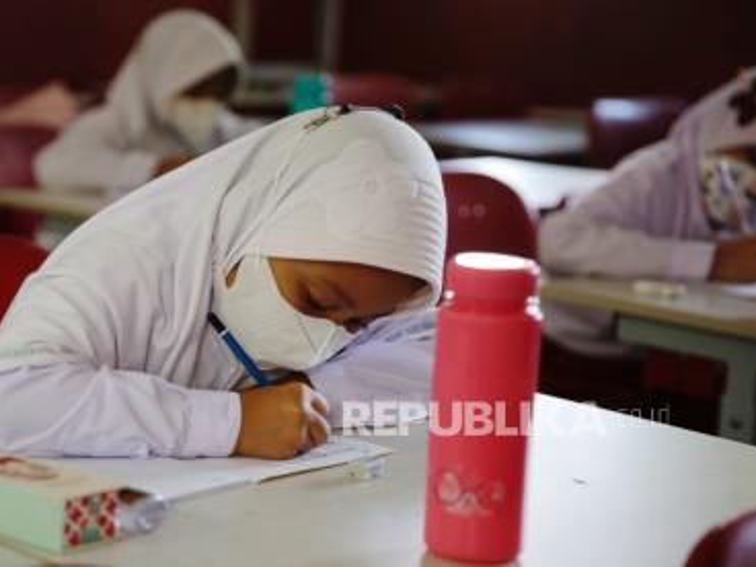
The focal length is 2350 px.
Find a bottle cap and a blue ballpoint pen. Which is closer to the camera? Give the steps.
Bottle cap: pixel (492, 278), depth ~ 161.2 cm
Blue ballpoint pen: pixel (239, 352), depth ~ 197.4 cm
Compare the depths: 161.2 < 197.4
Answer: bottle cap
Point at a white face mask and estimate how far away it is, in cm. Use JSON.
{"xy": [274, 321], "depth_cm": 192.8}
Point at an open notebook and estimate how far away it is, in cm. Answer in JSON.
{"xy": [222, 469], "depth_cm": 183.8}
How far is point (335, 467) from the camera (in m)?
1.869
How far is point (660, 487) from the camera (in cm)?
186.9
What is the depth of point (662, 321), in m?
2.811
